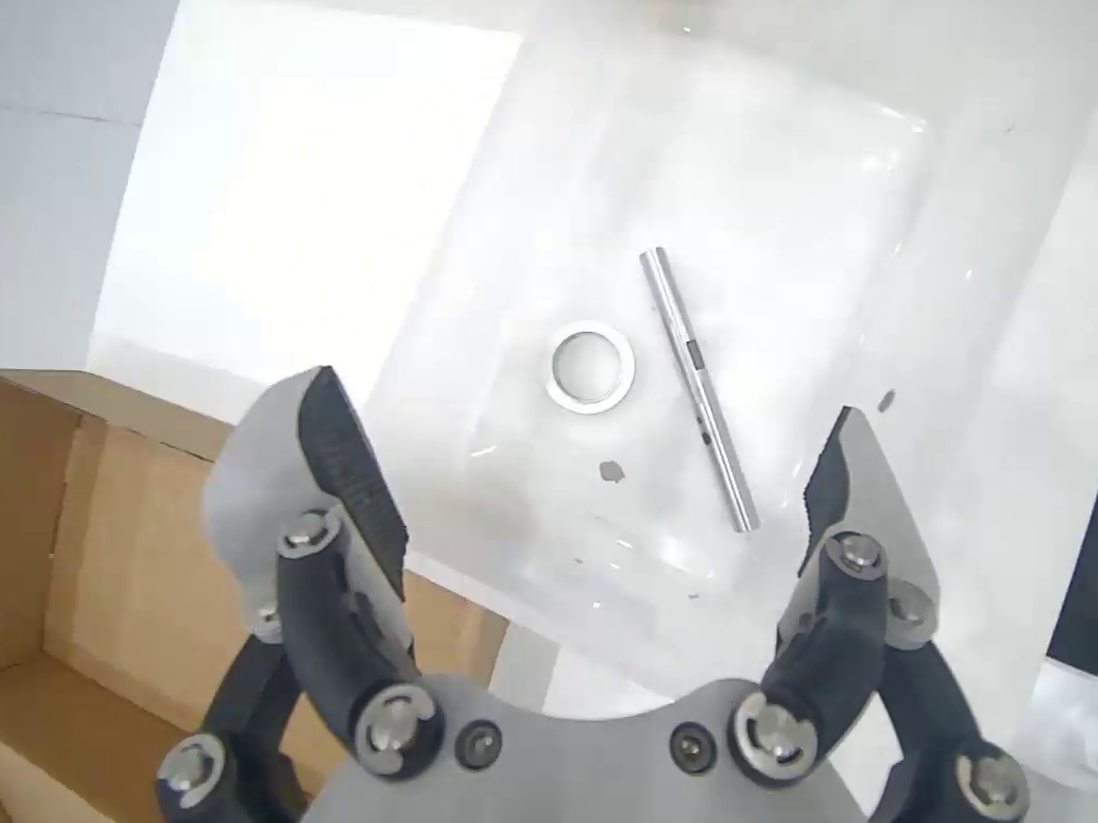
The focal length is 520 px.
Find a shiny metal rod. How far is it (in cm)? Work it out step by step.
Location: (686, 352)
Edges: (651, 249), (748, 530)
Apparent size = sqrt((748 - 651)^2 + (530 - 249)^2) = 297 px
True size ≈ 15.3 cm
Depth = focal length * true size / apparent size = 520 * 15.3 / 297 = 26.8 cm
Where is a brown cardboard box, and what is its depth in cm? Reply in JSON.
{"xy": [90, 616], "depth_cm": 32.4}
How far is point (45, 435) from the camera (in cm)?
31.2
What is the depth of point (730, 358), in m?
0.268
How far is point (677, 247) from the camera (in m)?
0.271
